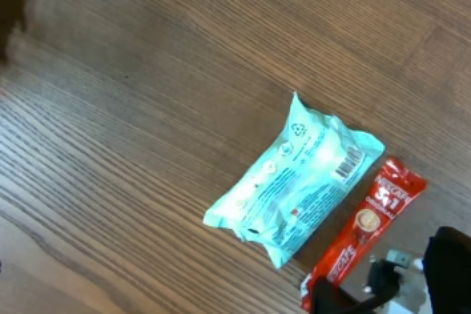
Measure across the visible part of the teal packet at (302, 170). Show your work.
Real size ~ 11.9 cm
Edges: (251, 240), (340, 120)
Size in the image = sqrt((340 - 251)**2 + (240 - 120)**2) = 149 px
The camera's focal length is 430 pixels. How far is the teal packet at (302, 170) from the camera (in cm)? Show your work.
Distance = focal length * real size / size in the image = 430 * 11.9 / 149 = 34.3 cm
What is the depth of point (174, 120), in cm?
35.3
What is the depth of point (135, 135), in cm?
35.8
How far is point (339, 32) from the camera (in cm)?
32.9
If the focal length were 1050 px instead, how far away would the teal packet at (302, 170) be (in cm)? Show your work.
Distance = focal length * real size / size in the image = 1050 * 11.9 / 149 = 83.9 cm
